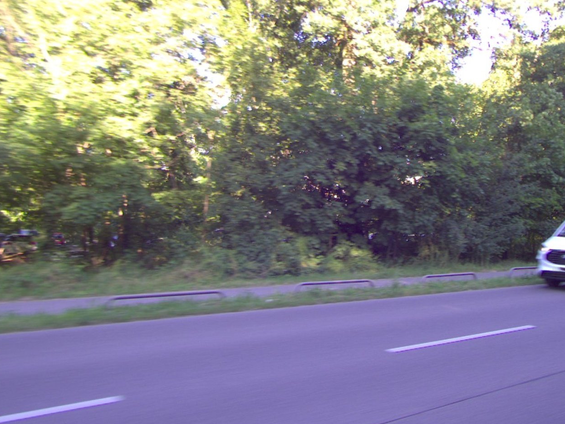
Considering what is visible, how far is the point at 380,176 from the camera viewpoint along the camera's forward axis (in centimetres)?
1740

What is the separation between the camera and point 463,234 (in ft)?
60.9

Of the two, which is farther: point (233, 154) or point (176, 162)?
point (176, 162)

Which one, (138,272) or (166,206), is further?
(166,206)

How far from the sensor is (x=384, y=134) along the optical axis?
15.8 m

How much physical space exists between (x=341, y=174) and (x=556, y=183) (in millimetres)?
11780

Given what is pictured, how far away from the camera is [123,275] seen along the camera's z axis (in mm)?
11883

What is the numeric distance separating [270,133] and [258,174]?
173 inches

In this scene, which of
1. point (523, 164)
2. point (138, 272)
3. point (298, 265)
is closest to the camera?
point (138, 272)

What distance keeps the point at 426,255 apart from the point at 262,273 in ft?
25.3

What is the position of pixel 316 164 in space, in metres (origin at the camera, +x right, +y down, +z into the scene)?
(1.06, -1.44, 14.00)

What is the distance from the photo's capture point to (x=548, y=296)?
9210mm

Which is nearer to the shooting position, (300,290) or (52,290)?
(300,290)

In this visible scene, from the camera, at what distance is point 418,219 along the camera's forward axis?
616 inches

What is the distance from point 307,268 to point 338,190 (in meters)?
4.40

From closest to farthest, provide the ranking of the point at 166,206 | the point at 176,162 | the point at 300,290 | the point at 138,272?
the point at 300,290
the point at 138,272
the point at 166,206
the point at 176,162

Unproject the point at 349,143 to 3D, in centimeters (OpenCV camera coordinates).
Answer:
(220, -215, 1455)

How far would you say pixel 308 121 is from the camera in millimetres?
13878

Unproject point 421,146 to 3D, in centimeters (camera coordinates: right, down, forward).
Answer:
(464, -208, 1477)

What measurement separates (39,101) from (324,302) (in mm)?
9099

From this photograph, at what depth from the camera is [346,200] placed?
16.9 metres

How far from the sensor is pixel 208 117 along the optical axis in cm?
1149

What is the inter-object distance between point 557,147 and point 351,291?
15240 millimetres
